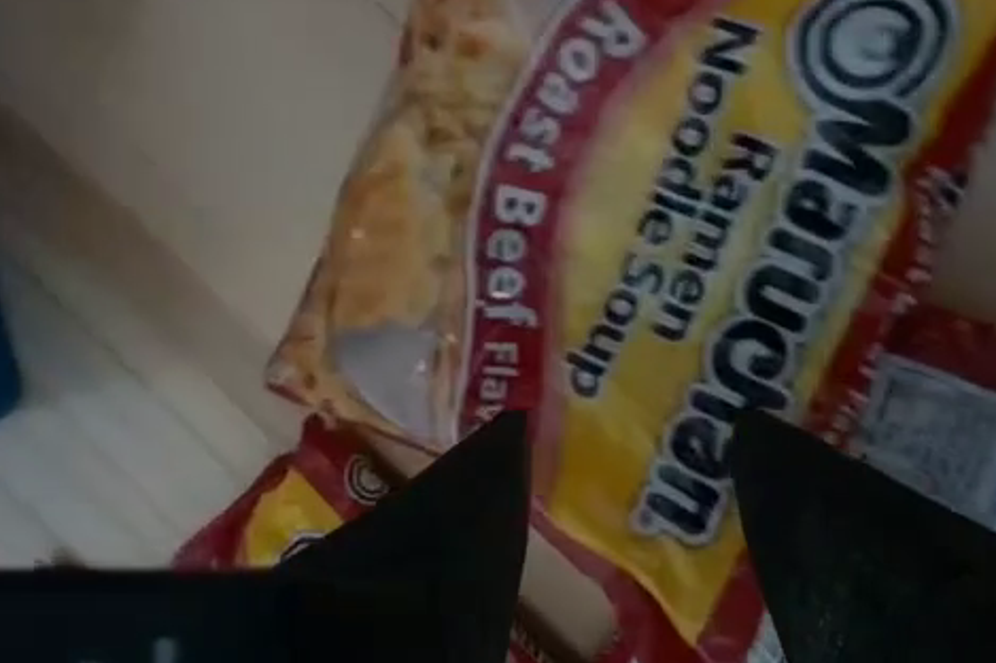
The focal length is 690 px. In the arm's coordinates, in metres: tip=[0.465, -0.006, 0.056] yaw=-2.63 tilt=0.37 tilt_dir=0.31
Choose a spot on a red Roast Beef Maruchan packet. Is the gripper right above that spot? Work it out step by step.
Red Roast Beef Maruchan packet: pixel (687, 253)
Spot straight below the gripper: (666, 413)
Error right in the picture ~ 0.001 m
Error up in the picture ~ 0.027 m
Picture right, in the arm's axes = (cos(yaw), sin(yaw)) = (cos(-2.63), sin(-2.63)) = (-0.872, -0.490)
Picture up, in the arm's axes = (-sin(yaw), cos(yaw)) = (0.490, -0.872)
Move = error right * picture right + error up * picture up = 0.001 * (-0.872, -0.490) + 0.027 * (0.490, -0.872) = (0.012, -0.024) m
Goal = tip + move = (0.465, -0.006) + (0.012, -0.024) = (0.477, -0.030) m
Length of the move = sqrt(0.012**2 + (-0.024)**2) = 0.027 m
Lined up (within 0.02 m)? 0.027 >= 0.02, so no
